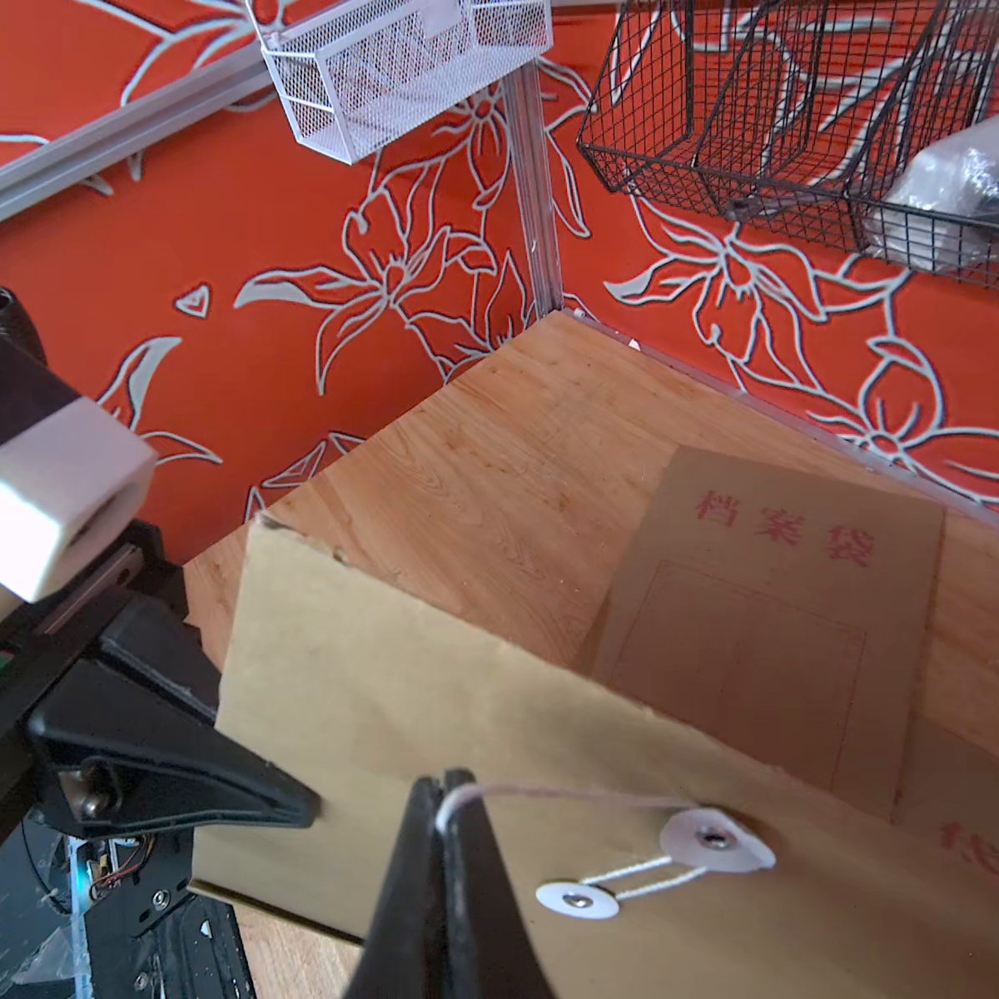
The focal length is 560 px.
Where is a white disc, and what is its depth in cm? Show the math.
Location: (574, 900)
Endpoints: (536, 891), (618, 909)
Apparent size = sqrt((618 - 536)^2 + (909 - 891)^2) = 84 px
True size: about 2.3 cm
Depth = focal length * true size / apparent size = 560 * 2.3 / 84 = 15.3 cm
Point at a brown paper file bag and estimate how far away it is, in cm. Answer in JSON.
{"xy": [369, 692], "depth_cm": 12.9}
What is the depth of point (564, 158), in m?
0.752
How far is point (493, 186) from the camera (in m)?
0.788
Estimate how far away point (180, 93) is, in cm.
53.5
